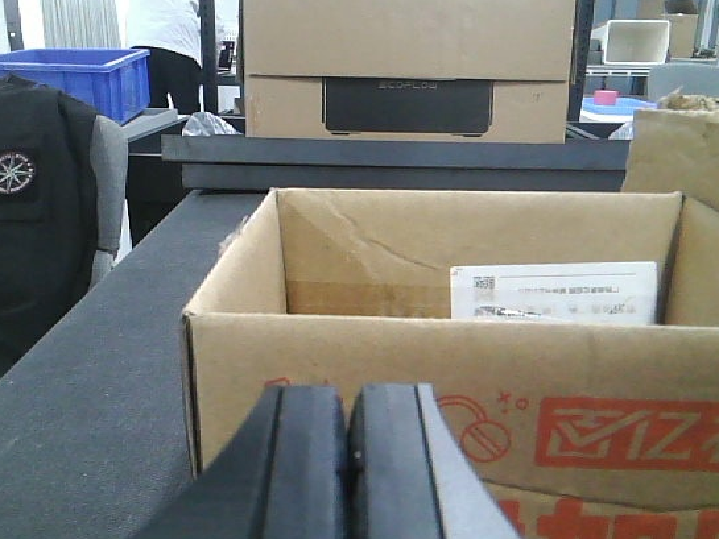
Question: Is the open box near (457, 403) or the spot at (98, 356) the nearer one? Use a full sentence.
Answer: From the camera's viewpoint, the closer of the open box near (457, 403) and the spot at (98, 356) is the open box near (457, 403).

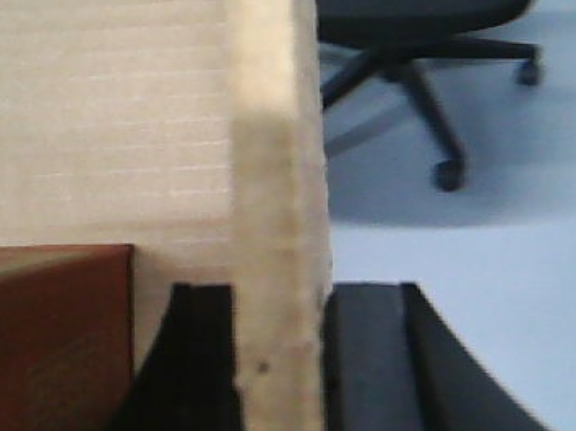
Question: Is the spot at (257, 321) or the spot at (75, 355) the nearer one? Use a full sentence.
Answer: From the camera's viewpoint, the closer of the spot at (257, 321) and the spot at (75, 355) is the spot at (257, 321).

